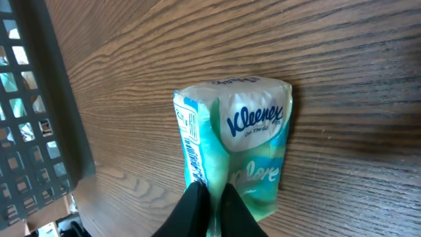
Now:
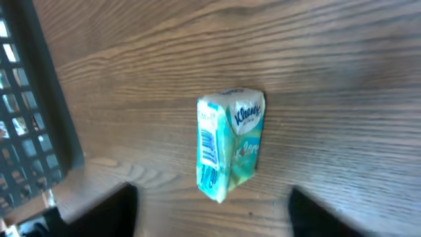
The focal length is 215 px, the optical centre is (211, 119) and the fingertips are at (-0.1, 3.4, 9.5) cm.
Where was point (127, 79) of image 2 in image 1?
[128, 78]
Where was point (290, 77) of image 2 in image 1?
[344, 58]
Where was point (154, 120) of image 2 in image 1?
[157, 128]
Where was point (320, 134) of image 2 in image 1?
[404, 156]
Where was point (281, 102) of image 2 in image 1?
[327, 101]
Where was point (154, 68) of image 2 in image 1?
[153, 62]
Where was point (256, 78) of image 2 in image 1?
[287, 65]
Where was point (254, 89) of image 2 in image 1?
[277, 79]
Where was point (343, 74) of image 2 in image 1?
out of view
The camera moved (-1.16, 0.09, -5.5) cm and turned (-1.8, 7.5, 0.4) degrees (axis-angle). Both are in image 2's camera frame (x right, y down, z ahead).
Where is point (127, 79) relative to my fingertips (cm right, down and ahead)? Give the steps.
In image 1: (128, 78)
Lens distortion: small
Without the rotation = (128, 78) rotated by (1.8, -7.5, -0.4) degrees = (93, 69)
Shift in x = 93 - 127 = -34 px
Pixels from centre = 93 - 211 = -118 px
Depth = (focal length · move right - pixels from centre · move ahead) / shift = (215 · (-1.16) - (-118) · (-5.5)) / (-34) = (-249.4 - 649) / (-34) = -898.4 / (-34) = 26.4 cm
Right of the camera = (x - centre x) · depth / focal length = (127 - 211) · 26.4 / 215 = -10.3 cm
Down from the camera = (y - centre y) · depth / focal length = (79 - 119) · 26.4 / 215 = -4.9 cm
From the fingertips = (right, down, depth) - fingertips = (-10.3, -4.9, 26.4) - (-0.1, 3.4, 9.5) = (-10.2, -8.3, 16.9) cm
Would closing now pinch that exact spot? no
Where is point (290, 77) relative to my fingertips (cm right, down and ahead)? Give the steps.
In image 1: (344, 58)
Lens distortion: small
Without the rotation = (344, 58) rotated by (1.8, -7.5, -0.4) degrees = (308, 54)
Shift in y = 54 - 77 = -23 px
Pixels from centre = 54 - 119 = -65 px
Depth = (focal length · move down - pixels from centre · move ahead) / shift = (215 · 0.09 - (-65) · (-5.5)) / (-23) = (19.35 - 357.5) / (-23) = -338.15 / (-23) = 14.7 cm
Right of the camera = (x - centre x) · depth / focal length = (290 - 211) · 14.7 / 215 = 5.4 cm
Down from the camera = (y - centre y) · depth / focal length = (77 - 119) · 14.7 / 215 = -2.9 cm
From the fingertips = (right, down, depth) - fingertips = (5.4, -2.9, 14.7) - (-0.1, 3.4, 9.5) = (5.5, -6.3, 5.2) cm
Would closing now pinch that exact spot? no
